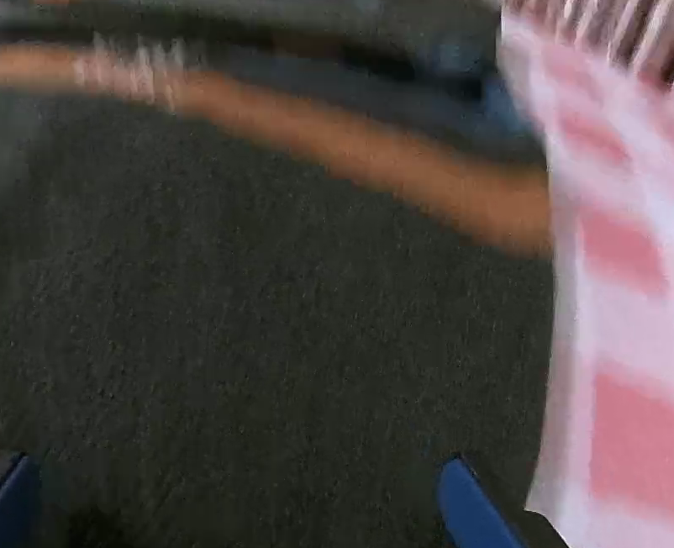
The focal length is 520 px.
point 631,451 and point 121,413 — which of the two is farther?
point 631,451

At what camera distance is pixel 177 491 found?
10.8cm

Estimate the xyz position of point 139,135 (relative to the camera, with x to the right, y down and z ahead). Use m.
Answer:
(-0.076, -0.056, 0.190)

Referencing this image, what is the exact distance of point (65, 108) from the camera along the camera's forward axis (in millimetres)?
196

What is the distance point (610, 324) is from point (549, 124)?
152 mm

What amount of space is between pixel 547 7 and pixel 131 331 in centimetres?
126.4

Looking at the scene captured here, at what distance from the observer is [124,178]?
0.566 feet

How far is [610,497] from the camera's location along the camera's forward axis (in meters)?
0.137

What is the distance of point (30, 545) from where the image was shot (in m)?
0.090

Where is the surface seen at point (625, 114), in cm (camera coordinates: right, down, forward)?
(23.2, -12.6, 35.0)

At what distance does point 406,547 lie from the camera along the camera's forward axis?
110 mm

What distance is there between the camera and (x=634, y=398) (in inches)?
6.48

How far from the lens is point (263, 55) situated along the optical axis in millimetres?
253

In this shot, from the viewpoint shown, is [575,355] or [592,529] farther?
[575,355]

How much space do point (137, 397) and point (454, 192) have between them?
0.466 ft

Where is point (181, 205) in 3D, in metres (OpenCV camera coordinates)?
(-0.052, -0.024, 0.169)

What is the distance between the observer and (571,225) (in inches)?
8.74

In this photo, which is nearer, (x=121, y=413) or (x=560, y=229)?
(x=121, y=413)

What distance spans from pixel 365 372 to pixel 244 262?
0.051m

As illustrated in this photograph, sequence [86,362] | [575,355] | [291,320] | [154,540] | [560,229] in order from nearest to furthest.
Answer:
[154,540] → [86,362] → [291,320] → [575,355] → [560,229]

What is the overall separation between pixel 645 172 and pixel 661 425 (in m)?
0.192

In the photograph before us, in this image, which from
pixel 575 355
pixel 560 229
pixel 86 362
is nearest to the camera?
pixel 86 362

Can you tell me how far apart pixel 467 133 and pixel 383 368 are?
142mm
